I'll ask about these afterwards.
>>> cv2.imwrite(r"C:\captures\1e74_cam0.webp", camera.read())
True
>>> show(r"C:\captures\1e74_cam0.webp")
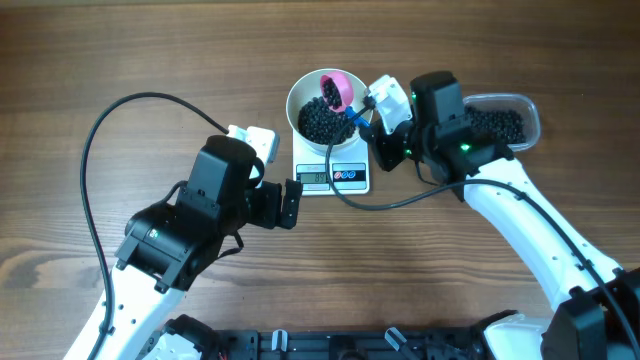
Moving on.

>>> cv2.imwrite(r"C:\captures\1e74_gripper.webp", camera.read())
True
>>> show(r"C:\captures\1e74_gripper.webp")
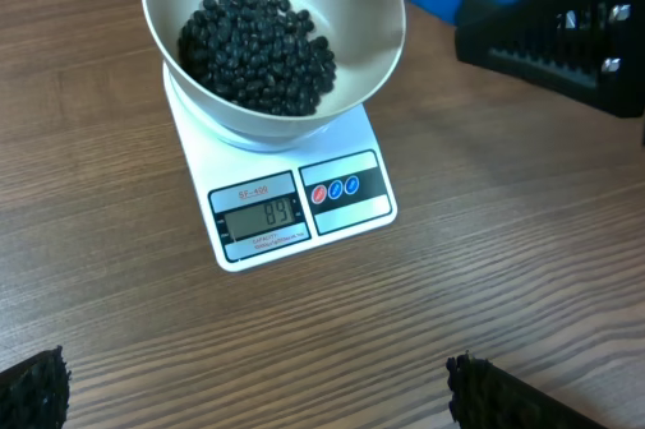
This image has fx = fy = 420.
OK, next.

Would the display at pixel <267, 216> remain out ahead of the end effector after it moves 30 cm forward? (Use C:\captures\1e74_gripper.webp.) No
